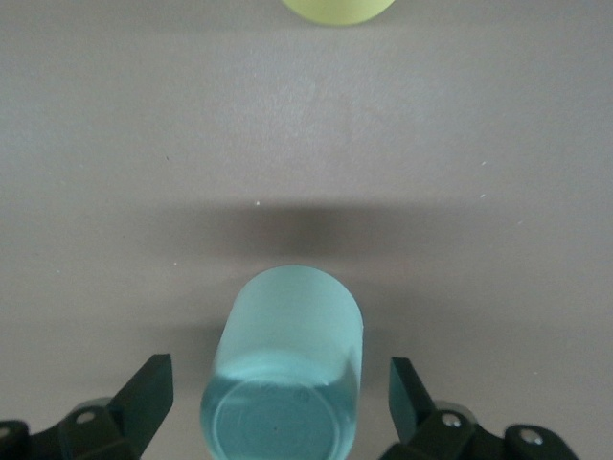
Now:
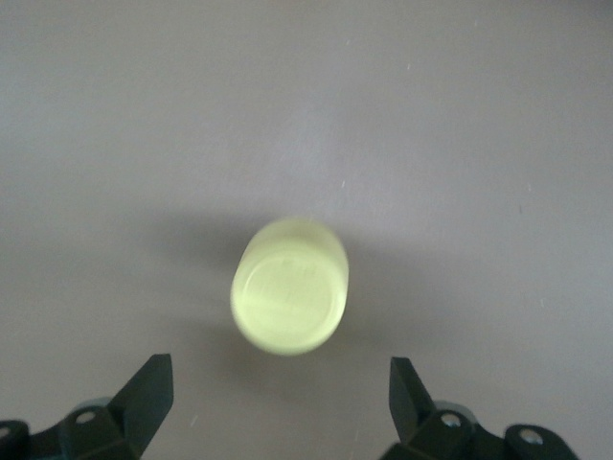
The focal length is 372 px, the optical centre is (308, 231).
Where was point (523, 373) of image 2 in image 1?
out of view
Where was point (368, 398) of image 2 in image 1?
[483, 104]
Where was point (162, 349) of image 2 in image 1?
[185, 117]
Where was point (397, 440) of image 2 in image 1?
on the gripper
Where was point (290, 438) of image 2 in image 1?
[389, 192]
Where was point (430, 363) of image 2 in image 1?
[564, 25]
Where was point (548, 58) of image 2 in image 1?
out of view
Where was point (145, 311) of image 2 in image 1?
[147, 72]
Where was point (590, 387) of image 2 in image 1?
out of view
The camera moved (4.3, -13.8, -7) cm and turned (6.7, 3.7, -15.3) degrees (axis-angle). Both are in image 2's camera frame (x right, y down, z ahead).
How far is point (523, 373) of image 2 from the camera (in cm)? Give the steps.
Same point in image 1: out of view, so can't triangulate
Depth by eye: about 26.4 cm
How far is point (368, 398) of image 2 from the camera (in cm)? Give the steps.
Same point in image 1: (483, 104)
Lens distortion: small
With the camera's turn undone = (483, 104) rotated by (-6.7, -3.7, 15.3) degrees = (471, 198)
Parallax in y = 198 - 398 = -200 px
Pixels from centre = 198 - 231 = -33 px
Depth = (focal length * move down - pixels from centre * move ahead) / parallax = (372 * (-13.8) - (-33) * (-7)) / (-200) = (-5133.6 - 231) / (-200) = -5364.6 / (-200) = 26.8 cm
